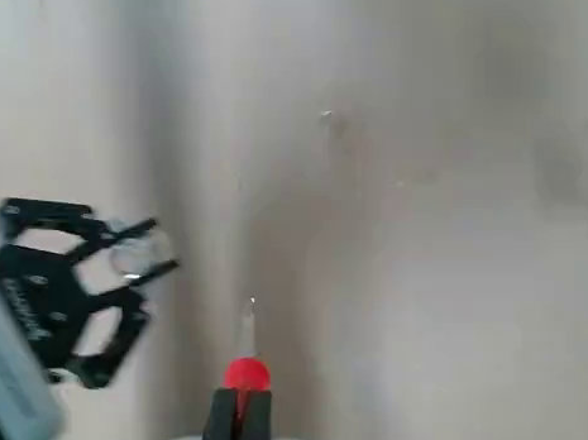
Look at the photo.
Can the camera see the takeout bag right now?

nope

Teleop check: in the wrist view, should I jog up or down to line up with the dropper located at x=247, y=376, and how far? No need to be exact. Tell me briefly.

10 mm up in the tool frame.

